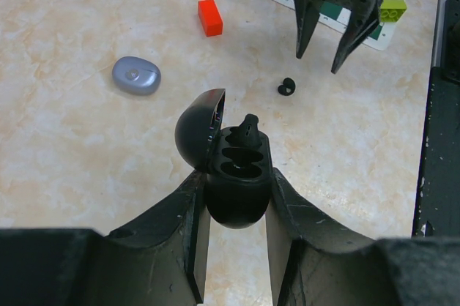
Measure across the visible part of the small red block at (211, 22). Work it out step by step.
Real size ≈ 5.6 cm
Opposite edges: (205, 0), (215, 36)
Apparent size = √((215 - 205)² + (36 - 0)²) = 37 px
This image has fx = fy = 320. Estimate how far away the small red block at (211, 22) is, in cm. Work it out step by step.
Depth = focal length · real size / apparent size = 320 · 5.6 / 37 = 48.4 cm
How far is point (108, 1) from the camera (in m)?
0.490
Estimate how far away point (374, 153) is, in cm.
43.3
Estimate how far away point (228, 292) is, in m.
0.341
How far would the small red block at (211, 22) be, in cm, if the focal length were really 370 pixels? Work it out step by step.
Depth = focal length · real size / apparent size = 370 · 5.6 / 37 = 56.0 cm
